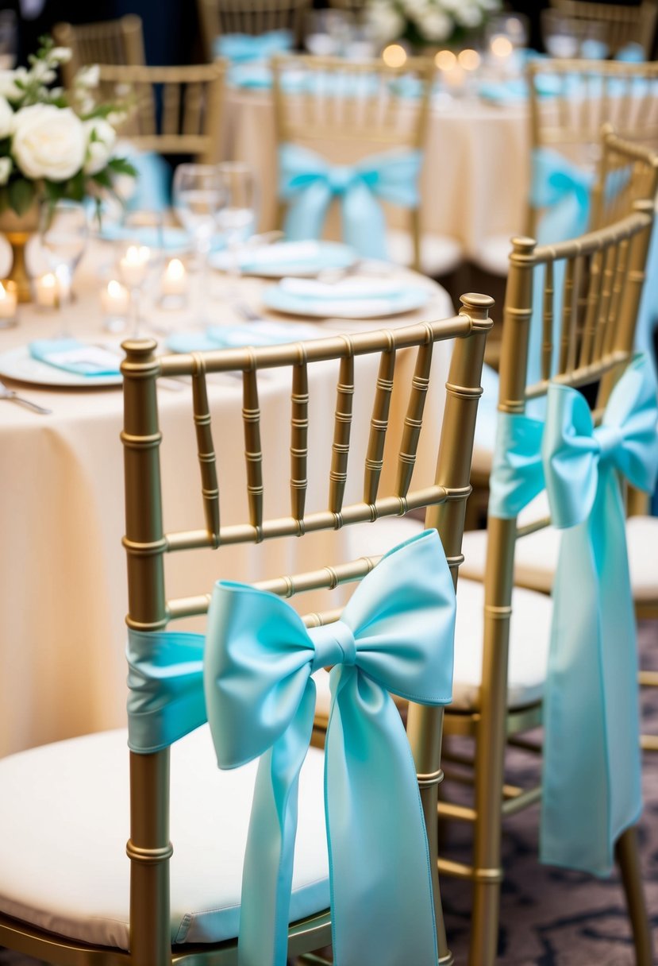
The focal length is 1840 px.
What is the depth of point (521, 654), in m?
2.397
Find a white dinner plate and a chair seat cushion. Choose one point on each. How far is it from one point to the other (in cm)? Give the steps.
White dinner plate: pixel (345, 304), depth: about 260.9 cm
Chair seat cushion: pixel (470, 628), depth: about 241.7 cm
Difference in the image plane: about 47.3 cm
Depth difference = 260.9 - 241.7 = 19.2 cm
Total distance = sqrt(difference in the image plane^2 + depth difference^2) = sqrt(47.3^2 + 19.2^2) = 51.0 cm
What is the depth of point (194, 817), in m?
1.999
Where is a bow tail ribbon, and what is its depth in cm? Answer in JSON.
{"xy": [592, 693], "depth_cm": 235.1}
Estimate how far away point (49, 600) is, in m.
2.200
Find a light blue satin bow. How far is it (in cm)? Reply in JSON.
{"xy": [352, 191], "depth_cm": 417.5}
